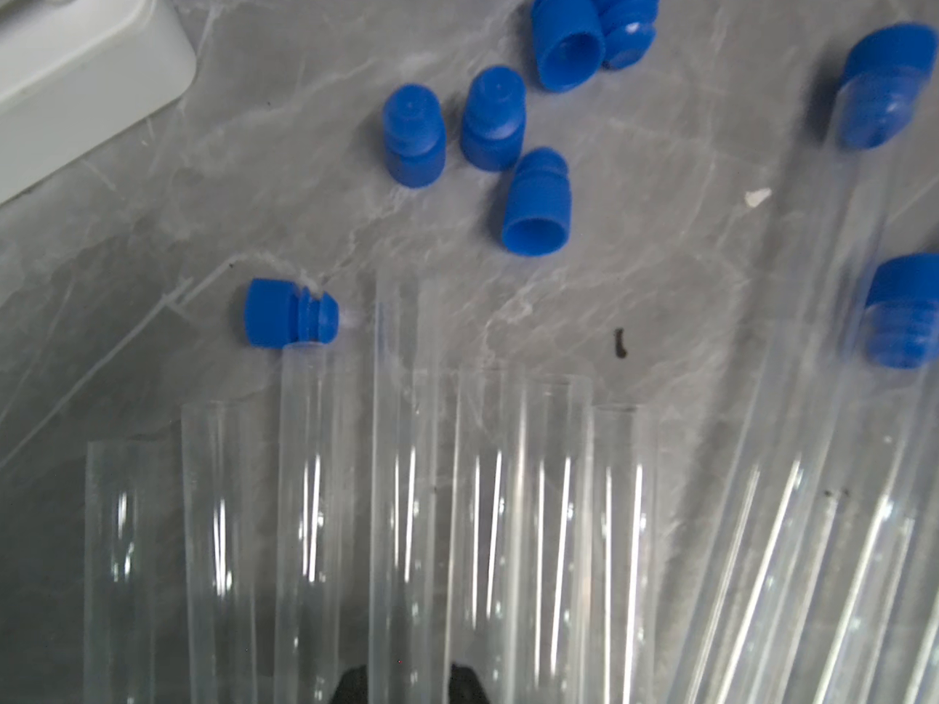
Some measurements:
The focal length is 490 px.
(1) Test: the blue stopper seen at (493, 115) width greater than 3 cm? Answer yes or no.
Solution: no
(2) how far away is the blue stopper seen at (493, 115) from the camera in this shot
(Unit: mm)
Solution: It's about 110 mm away.
